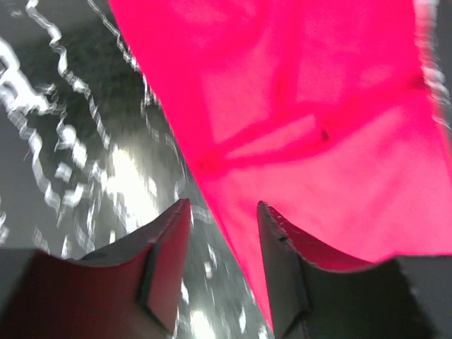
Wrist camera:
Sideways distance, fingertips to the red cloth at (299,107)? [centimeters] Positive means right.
+5.9
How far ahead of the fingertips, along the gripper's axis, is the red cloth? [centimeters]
10.1
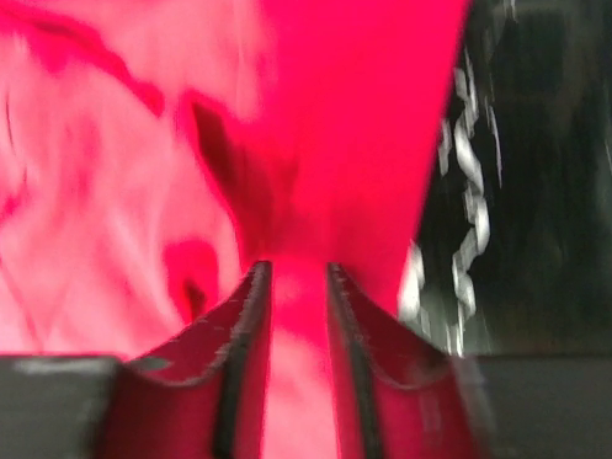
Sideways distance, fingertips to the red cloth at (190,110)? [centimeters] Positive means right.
-3.4
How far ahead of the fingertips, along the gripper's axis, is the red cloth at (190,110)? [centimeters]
4.1
